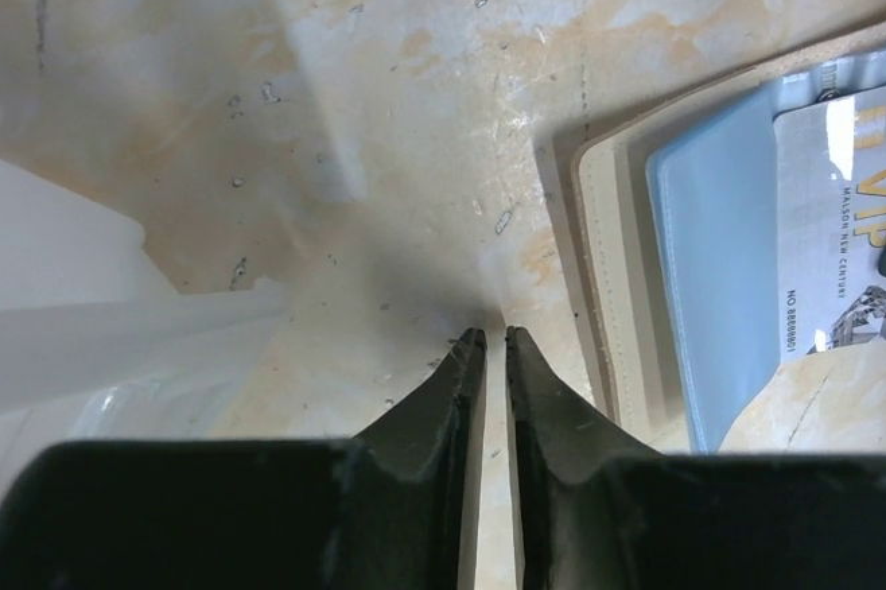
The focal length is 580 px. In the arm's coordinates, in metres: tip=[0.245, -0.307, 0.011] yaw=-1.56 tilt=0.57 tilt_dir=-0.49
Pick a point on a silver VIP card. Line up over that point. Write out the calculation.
Silver VIP card: at (877, 146)
Where the gripper would land: (488, 333)
Error right in the picture: about 0.112 m
Error up in the picture: about 0.045 m
Picture right, in the arm's axes = (cos(yaw), sin(yaw)) = (cos(-1.56), sin(-1.56)) = (0.011, -1.000)
Picture up, in the arm's axes = (-sin(yaw), cos(yaw)) = (1.000, 0.011)
Move = error right * picture right + error up * picture up = 0.112 * (0.011, -1.000) + 0.045 * (1.000, 0.011) = (0.046, -0.112) m
New position = tip + move = (0.245, -0.307) + (0.046, -0.112) = (0.291, -0.419) m
Length of the move = sqrt(0.046^2 + (-0.112)^2) = 0.121 m
Lined up already (within 0.02 m)? 0.121 >= 0.02, so no
